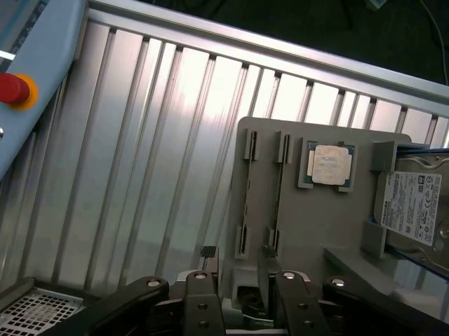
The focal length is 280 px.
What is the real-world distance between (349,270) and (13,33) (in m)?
0.42

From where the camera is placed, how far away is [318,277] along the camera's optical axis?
0.33 m

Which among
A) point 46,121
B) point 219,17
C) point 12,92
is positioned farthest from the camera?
point 219,17

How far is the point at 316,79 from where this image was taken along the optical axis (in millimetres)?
327

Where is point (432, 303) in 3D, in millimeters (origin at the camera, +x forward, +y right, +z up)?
(192, 146, -93)

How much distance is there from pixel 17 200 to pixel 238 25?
3.514ft

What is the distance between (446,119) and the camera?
33.4 centimetres

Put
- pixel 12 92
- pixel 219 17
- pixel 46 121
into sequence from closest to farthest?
pixel 12 92, pixel 46 121, pixel 219 17

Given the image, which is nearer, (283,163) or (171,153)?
(283,163)

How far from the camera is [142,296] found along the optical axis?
0.09 meters

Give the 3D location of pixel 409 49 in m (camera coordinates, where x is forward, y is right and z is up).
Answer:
(1.179, 0.805, 0.529)

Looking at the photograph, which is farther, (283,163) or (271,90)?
(271,90)

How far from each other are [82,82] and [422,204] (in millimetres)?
374

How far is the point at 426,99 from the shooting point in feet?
1.09

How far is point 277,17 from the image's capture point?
1136 mm

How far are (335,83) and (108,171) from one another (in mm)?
287

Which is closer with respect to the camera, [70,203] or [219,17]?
[70,203]

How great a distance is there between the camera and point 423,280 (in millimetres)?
342

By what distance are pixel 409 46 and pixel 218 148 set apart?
1.29 meters

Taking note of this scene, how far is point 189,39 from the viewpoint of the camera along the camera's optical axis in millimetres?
321

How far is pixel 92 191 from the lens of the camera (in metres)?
0.32

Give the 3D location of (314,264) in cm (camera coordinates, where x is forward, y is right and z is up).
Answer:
(32.6, 10.8, -11.0)

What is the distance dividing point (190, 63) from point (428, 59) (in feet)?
4.31
